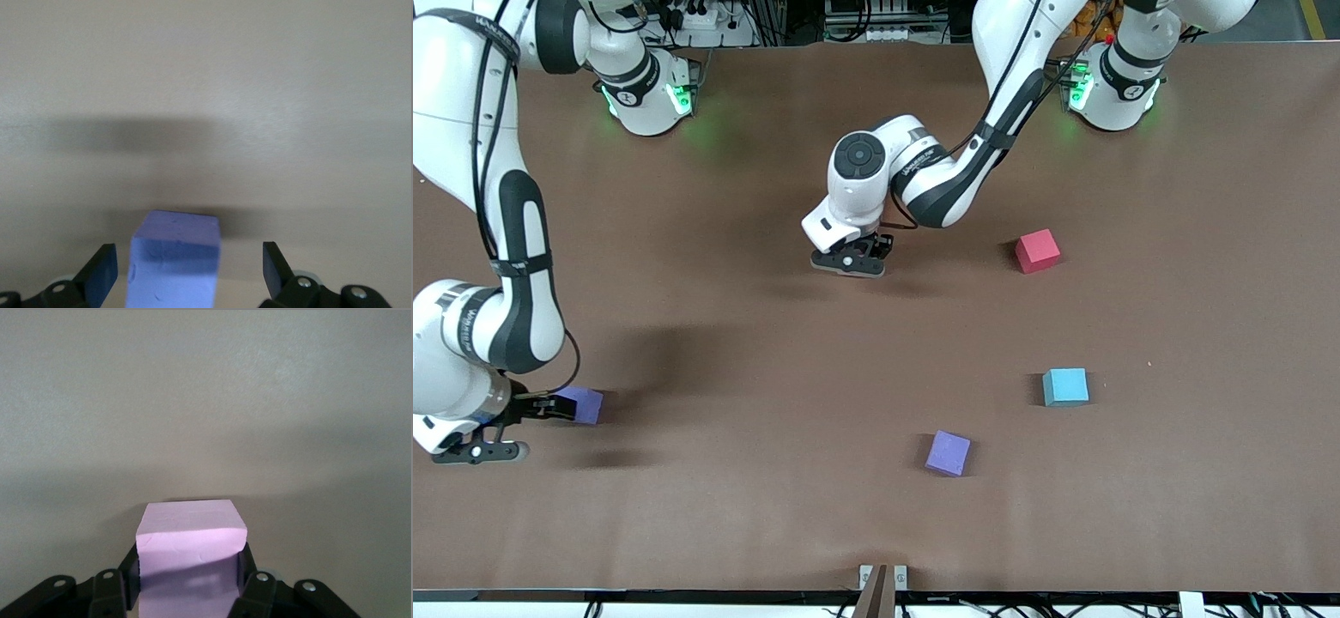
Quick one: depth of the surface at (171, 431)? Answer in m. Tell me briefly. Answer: Around 0.194 meters.
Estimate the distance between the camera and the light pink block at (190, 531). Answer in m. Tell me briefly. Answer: Its depth is about 0.134 meters.
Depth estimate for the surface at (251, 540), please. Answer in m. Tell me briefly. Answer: I'd say 0.216 meters.
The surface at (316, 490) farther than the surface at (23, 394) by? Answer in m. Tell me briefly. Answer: by 0.034 meters
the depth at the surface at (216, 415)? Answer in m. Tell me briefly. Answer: About 0.195 meters.
